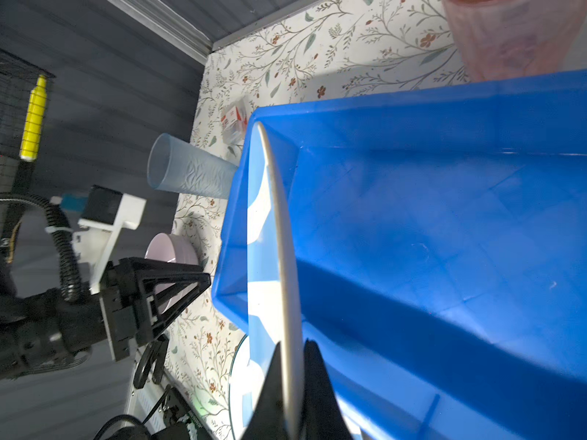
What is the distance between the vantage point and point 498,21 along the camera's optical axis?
0.134 m

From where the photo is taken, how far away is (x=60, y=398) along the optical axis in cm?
57.7

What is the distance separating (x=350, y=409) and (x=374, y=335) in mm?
95

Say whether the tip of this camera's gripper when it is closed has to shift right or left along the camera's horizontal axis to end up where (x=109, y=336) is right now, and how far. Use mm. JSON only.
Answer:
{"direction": "left", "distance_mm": 160}

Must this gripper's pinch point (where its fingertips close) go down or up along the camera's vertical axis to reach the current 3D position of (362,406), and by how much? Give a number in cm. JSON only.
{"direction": "down", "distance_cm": 8.0}

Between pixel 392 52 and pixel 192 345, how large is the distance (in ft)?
1.918

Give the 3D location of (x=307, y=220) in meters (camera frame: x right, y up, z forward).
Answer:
(0.020, 0.000, 0.350)

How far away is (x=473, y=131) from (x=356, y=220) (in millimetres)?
142

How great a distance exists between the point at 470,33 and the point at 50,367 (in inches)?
16.44

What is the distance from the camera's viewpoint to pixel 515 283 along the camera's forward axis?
20.3cm

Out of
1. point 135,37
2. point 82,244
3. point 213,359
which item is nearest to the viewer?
point 82,244

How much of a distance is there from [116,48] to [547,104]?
0.725 meters

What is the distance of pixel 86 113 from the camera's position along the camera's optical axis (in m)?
0.518

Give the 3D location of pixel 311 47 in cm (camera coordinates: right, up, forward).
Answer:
(3.0, 26.1, 39.3)

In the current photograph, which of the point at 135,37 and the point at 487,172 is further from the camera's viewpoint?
the point at 135,37

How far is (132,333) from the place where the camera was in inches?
9.07

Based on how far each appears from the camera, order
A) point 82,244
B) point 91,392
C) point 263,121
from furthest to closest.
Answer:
point 91,392 → point 263,121 → point 82,244

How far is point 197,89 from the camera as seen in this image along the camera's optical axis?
67.9cm

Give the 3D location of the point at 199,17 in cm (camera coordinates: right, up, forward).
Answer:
(-21.9, 44.5, 57.1)

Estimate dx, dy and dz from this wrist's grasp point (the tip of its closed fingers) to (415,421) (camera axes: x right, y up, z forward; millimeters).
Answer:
(83, -82, 76)

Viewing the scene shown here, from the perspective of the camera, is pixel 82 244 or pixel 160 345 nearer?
pixel 82 244

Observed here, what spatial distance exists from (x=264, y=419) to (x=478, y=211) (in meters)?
0.248

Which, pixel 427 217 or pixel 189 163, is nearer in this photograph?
pixel 427 217

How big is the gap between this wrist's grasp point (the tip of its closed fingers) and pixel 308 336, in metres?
0.191

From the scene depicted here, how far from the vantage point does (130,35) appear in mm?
551

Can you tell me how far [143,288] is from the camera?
0.803ft

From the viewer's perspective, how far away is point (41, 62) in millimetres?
460
